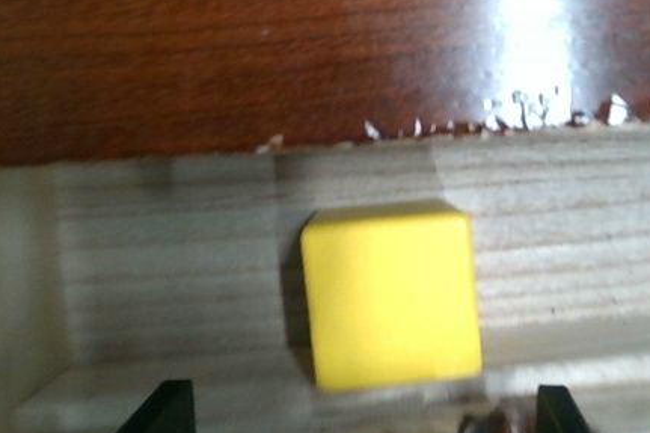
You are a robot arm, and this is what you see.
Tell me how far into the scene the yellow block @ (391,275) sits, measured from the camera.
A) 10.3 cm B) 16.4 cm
B) 16.4 cm
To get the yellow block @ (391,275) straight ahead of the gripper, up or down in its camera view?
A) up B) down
A) up
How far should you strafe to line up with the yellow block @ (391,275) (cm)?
0.6 cm right
